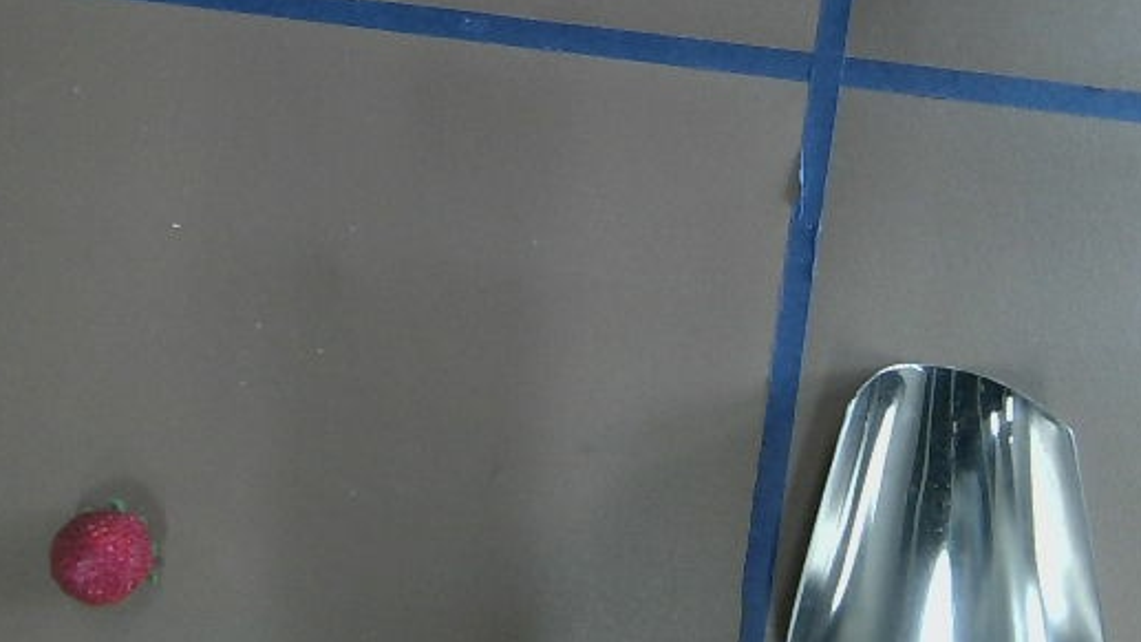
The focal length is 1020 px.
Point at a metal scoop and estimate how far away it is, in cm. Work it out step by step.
Location: (941, 574)
Edge pixels: (802, 566), (1093, 566)
Span in the image = 1093 - 802 = 291 px
Physical span ≈ 9.3 cm
Distance from the camera = focal length × physical span / span in the image = 1020 × 9.3 / 291 = 32.6 cm
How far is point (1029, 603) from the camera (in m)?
0.323
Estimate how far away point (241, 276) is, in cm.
35.2
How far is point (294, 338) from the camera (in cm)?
35.1
